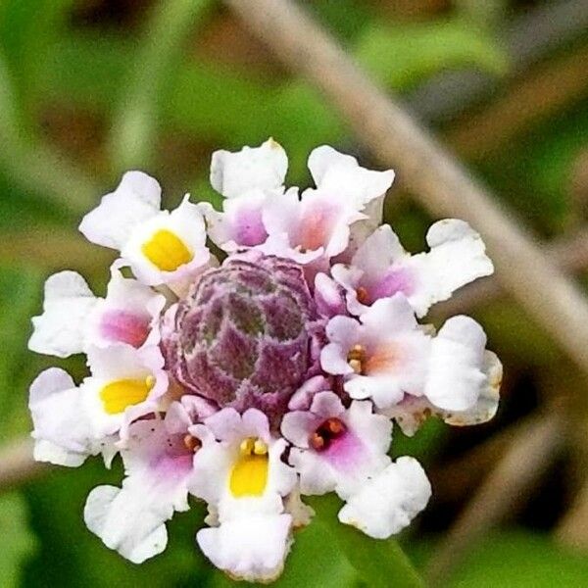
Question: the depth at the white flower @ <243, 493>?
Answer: 6.8 cm

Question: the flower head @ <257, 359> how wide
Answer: 1.4 cm

